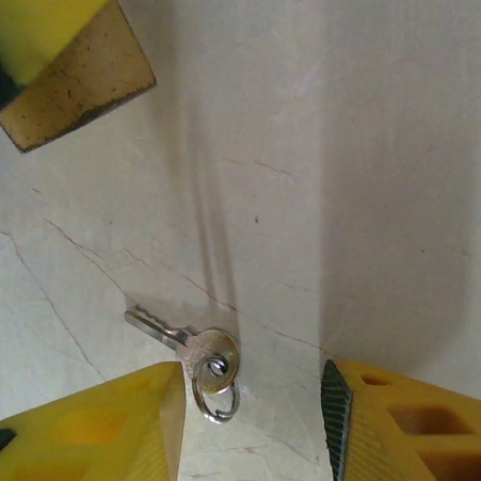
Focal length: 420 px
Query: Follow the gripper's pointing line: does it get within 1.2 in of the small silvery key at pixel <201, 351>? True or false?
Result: true
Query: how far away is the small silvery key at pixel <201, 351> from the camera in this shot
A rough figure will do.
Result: 4 in
